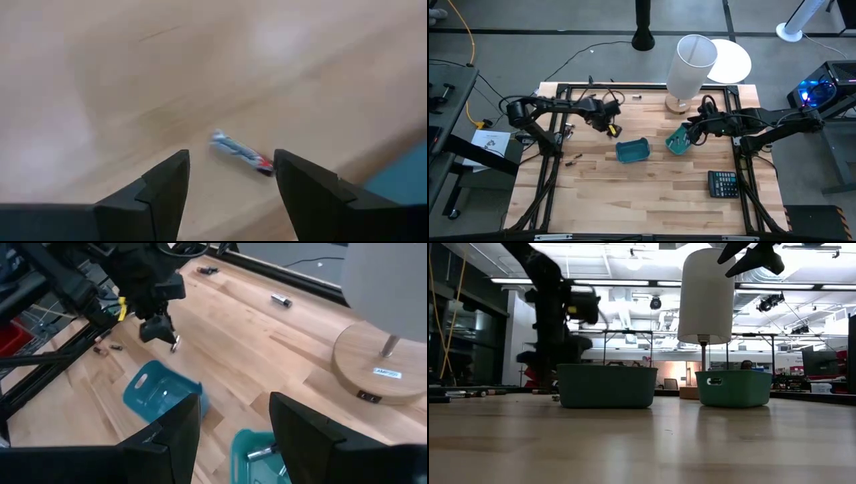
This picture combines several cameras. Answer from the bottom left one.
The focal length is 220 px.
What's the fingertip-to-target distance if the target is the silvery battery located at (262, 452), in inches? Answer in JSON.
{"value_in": 10.0}
